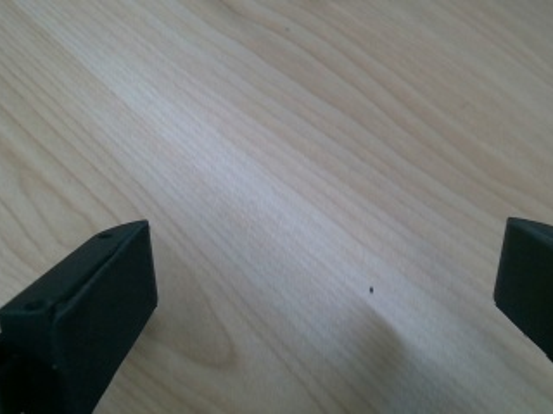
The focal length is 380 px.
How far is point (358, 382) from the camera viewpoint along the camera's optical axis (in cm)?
10.5

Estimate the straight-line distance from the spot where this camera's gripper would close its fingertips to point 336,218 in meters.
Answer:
0.018

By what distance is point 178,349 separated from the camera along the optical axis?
0.099 m

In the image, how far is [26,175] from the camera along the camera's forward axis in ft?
0.365

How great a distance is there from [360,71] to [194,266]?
11.4cm

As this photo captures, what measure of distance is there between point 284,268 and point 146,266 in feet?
0.146

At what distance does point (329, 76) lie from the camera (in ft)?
0.525

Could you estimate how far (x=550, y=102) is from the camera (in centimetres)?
18.9

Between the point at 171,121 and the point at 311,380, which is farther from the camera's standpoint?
the point at 171,121

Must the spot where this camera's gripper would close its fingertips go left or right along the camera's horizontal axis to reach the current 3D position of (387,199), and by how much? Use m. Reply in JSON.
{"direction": "right", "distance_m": 0.028}

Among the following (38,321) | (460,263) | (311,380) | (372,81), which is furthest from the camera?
(372,81)

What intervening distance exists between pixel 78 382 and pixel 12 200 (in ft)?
0.226

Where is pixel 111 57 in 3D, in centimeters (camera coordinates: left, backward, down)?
(6.0, -13.8, -5.4)

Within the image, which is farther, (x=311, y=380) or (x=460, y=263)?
(x=460, y=263)

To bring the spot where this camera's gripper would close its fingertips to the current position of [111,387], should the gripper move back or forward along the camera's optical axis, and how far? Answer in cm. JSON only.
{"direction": "back", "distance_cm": 2.0}

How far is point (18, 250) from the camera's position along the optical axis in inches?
3.99

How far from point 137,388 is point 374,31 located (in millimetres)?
179

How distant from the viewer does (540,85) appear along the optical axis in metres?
0.195

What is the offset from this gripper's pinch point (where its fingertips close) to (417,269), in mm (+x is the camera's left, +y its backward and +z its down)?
(-35, -14, 13)

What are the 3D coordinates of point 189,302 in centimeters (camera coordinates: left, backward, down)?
(2.4, -10.5, 2.7)

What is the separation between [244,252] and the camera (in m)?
0.115

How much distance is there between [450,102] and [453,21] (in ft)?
0.221

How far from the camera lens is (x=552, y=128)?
179 millimetres

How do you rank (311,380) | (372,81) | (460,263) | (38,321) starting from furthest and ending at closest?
(372,81) → (460,263) → (311,380) → (38,321)

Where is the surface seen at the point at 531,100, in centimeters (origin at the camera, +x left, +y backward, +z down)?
(-13.0, -18.6, -5.4)

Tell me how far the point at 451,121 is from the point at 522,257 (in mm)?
101

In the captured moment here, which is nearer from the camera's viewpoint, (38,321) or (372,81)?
(38,321)
